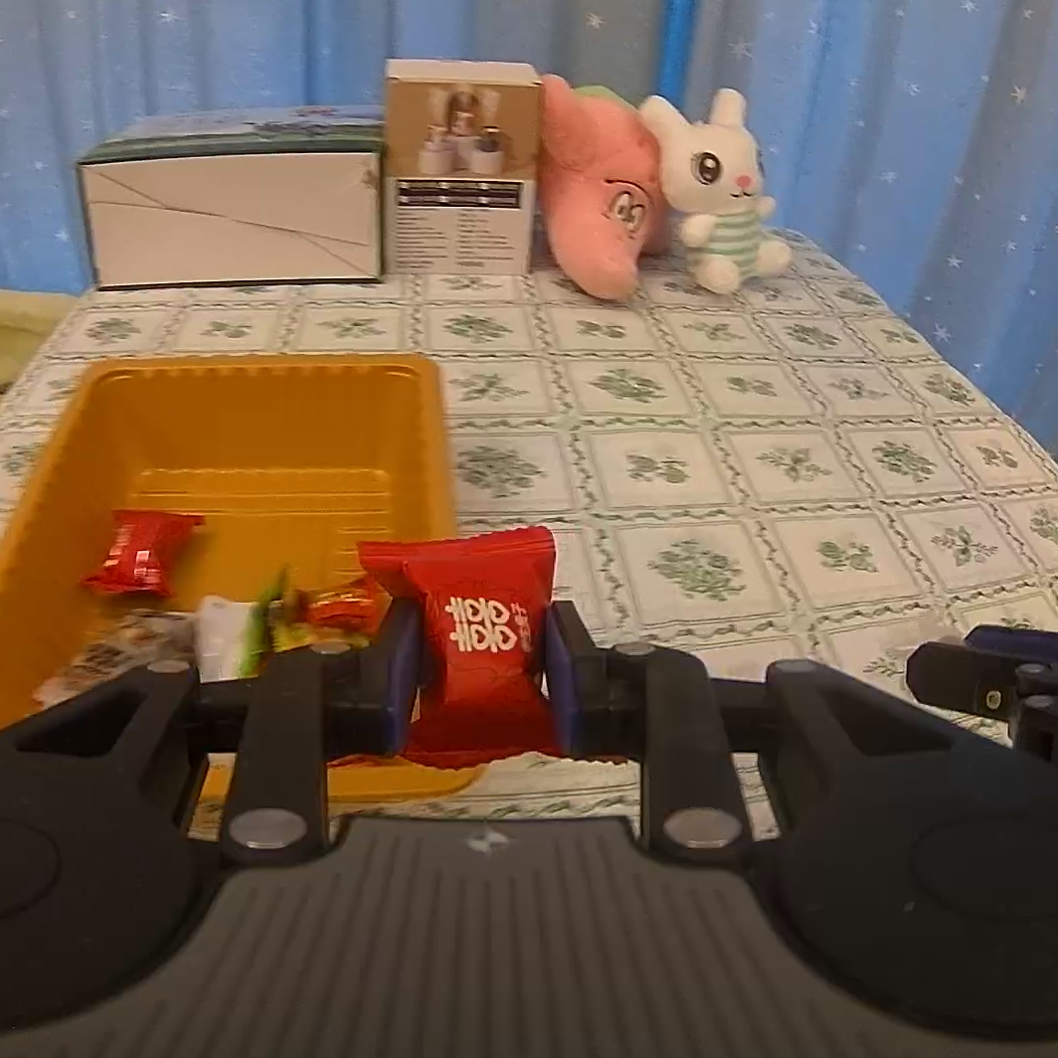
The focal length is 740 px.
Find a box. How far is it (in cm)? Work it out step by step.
Position in the image: (457, 123)
Edges: (386, 165), (536, 167)
Apparent size = √((536 - 386)² + (167 - 165)²) = 150 px
Physical size ≈ 13.1 cm
Distance = focal length × physical size / apparent size = 740 × 13.1 / 150 = 64.6 cm
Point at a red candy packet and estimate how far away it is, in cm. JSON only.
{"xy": [485, 590], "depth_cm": 14.9}
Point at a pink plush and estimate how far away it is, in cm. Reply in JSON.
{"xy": [602, 199], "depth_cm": 64.5}
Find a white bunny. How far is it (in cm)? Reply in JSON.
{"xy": [712, 181], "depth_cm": 61.6}
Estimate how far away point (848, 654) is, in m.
0.345
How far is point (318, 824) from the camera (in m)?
0.061
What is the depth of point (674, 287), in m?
0.683
